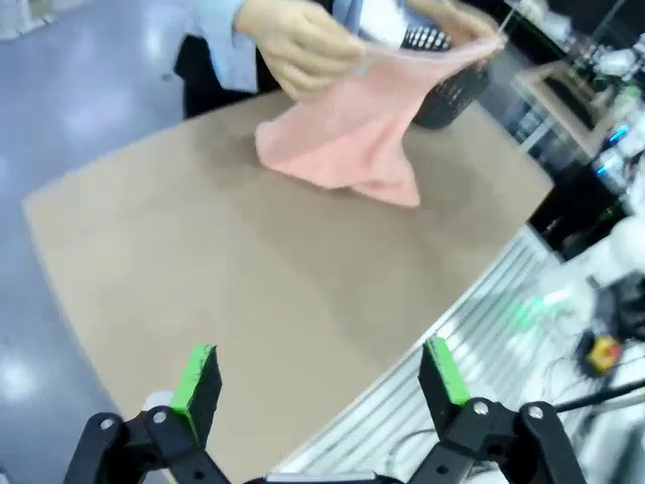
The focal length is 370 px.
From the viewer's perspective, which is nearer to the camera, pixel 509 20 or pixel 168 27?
pixel 168 27

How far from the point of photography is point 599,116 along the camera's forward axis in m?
1.896

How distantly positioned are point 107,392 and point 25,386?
3.483 feet

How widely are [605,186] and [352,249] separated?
5.427 ft

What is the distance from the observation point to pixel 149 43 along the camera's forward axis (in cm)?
200.0

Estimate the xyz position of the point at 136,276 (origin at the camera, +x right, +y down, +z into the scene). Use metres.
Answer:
(-0.284, 0.045, 0.511)

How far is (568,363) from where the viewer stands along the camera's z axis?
0.835 m

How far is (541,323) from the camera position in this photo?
2.852 feet

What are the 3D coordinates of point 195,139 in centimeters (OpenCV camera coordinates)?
(-24.5, -20.8, 65.8)

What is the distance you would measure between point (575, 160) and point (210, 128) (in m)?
1.849

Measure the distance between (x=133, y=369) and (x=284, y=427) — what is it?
0.230 m

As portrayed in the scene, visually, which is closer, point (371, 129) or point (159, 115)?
point (371, 129)

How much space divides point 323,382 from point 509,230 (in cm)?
58.0

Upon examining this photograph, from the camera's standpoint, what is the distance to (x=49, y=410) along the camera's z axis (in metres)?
0.993

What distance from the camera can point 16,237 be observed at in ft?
3.994

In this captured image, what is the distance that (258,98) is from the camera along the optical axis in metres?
0.761

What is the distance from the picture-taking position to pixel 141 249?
0.532 meters

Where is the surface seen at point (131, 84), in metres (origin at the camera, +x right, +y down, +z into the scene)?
(-1.115, -0.956, 1.794)

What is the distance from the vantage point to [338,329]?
0.567m

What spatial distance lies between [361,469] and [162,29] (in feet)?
9.018

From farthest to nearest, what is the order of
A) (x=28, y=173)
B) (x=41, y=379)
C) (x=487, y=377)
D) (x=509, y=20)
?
(x=509, y=20) > (x=28, y=173) > (x=41, y=379) > (x=487, y=377)

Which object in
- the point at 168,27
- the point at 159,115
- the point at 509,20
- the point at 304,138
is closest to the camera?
the point at 304,138
